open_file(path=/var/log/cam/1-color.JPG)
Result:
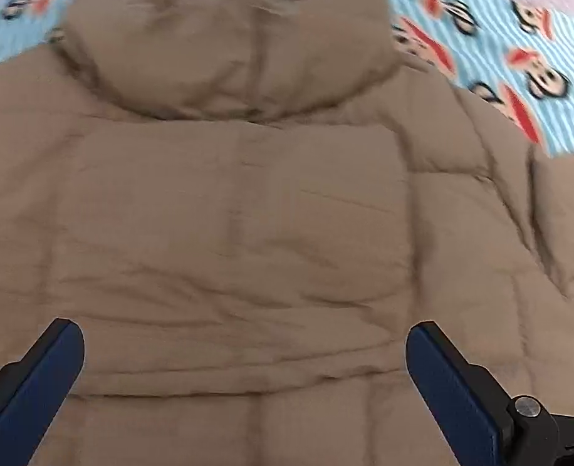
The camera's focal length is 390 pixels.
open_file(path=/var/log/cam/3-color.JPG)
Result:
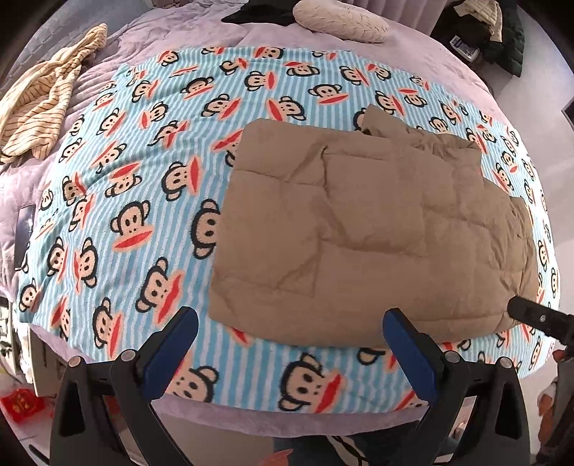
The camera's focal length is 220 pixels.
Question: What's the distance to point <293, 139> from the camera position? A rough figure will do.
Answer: 25 centimeters.

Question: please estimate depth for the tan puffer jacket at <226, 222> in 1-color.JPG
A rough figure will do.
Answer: 19 centimeters.

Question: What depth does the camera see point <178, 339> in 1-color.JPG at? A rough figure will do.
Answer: 18 centimeters.

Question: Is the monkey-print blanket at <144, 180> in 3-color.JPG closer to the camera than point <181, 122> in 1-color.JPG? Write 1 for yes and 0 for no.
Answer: 0

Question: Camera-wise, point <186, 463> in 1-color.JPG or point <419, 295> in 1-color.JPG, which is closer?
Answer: Point <186, 463> in 1-color.JPG.

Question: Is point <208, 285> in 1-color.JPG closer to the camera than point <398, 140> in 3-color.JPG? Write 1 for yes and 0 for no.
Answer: 1

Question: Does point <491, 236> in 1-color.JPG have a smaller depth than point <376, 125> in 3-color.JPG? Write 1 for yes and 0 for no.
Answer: 1

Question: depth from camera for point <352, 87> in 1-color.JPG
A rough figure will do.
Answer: 23 centimeters.

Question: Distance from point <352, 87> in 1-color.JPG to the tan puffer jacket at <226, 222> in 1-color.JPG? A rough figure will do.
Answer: 12 centimeters.

